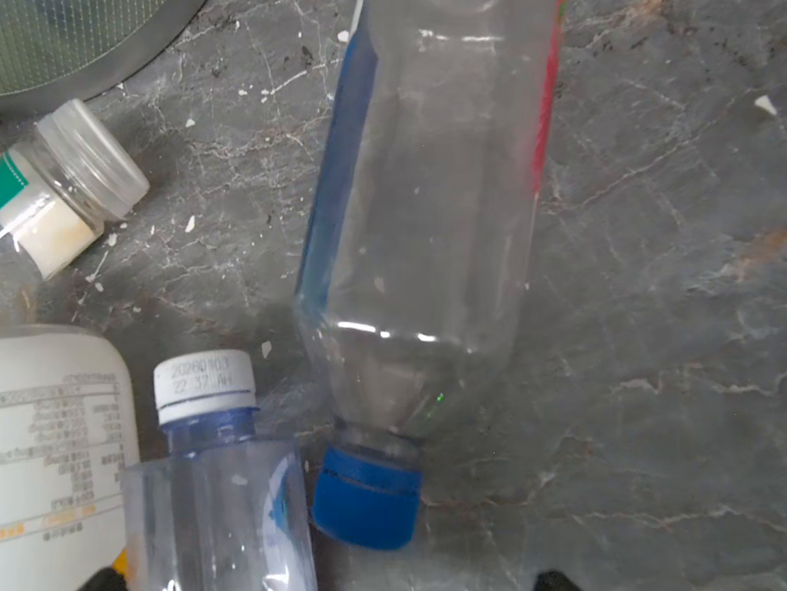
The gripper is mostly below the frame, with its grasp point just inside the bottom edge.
[request] lateral offset of the white cap seen at (202, 382) from the gripper fingers?
[reply] Left: 3.7 centimeters.
[request] lateral delta fingertips to the blue cap seen at (368, 491)
[reply] Right: 1.2 centimeters.
[request] How far ahead along the tool axis is the white cap seen at (202, 382) from the TCP?
[reply] Around 6.1 centimeters.
[request] what's the forward distance to the blue cap seen at (368, 491) from the fingertips along the tool axis
[reply] Around 3.4 centimeters.
